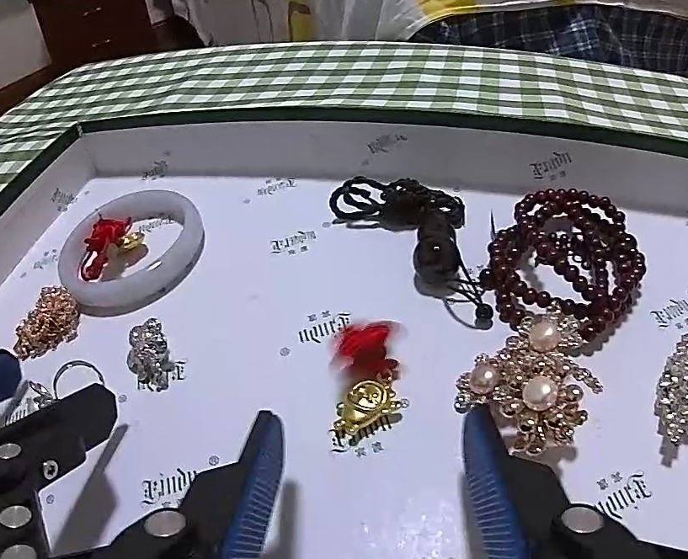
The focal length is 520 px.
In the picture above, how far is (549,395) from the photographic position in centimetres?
12.5

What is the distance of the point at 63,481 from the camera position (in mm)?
143

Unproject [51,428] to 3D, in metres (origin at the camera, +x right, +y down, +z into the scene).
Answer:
(-0.079, 0.039, 0.119)

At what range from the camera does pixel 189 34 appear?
6.652 ft

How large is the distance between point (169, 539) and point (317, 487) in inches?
2.71

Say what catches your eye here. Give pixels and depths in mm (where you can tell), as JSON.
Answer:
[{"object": "red tassel", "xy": [367, 349], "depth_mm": 160}, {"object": "pearl-and-gold brooch", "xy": [528, 385], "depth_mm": 130}, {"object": "crystal brooch", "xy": [681, 385], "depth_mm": 135}, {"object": "black cord pendant", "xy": [418, 220]}]

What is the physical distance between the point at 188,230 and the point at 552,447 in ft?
0.54

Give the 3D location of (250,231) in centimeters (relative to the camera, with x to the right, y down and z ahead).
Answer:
(-4.0, -2.1, 22.0)

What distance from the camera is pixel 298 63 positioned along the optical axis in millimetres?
411

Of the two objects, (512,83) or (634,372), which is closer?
(634,372)

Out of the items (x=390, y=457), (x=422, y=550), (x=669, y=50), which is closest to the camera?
(x=422, y=550)

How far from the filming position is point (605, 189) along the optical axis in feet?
0.67

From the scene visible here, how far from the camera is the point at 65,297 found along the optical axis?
193 mm

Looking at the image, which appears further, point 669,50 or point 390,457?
point 669,50

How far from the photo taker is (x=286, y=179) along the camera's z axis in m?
0.24

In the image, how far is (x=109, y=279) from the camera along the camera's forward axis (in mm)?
200

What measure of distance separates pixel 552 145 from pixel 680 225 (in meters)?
0.07

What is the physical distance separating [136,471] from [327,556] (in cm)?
6.6
